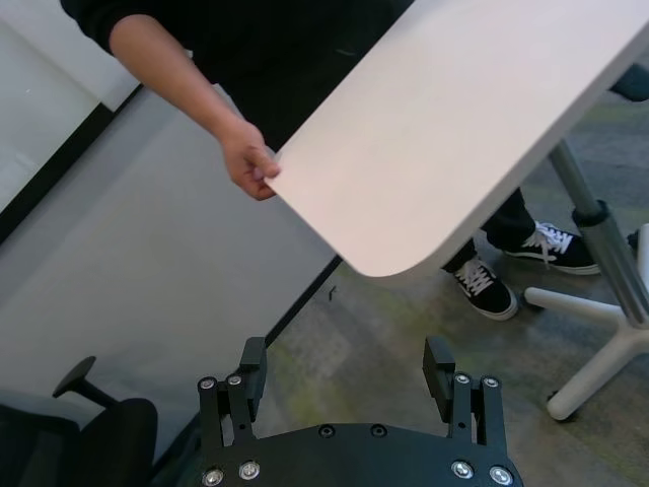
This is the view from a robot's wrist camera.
| depth to the pole seen at (592, 218) | 0.58 m |
| depth to the black office chair seen at (77, 430) | 1.47 m |
| depth to the spot at pixel (243, 248) | 1.54 m |
| depth to the spot at pixel (349, 284) | 1.60 m |
| depth to the spot at pixel (269, 304) | 1.68 m |
| depth to the spot at pixel (373, 290) | 1.49 m |
| Euclidean the pole seen at (592, 218)–the spot at pixel (66, 86) | 1.33 m |
| the spot at pixel (66, 86) distance to camera | 1.13 m |
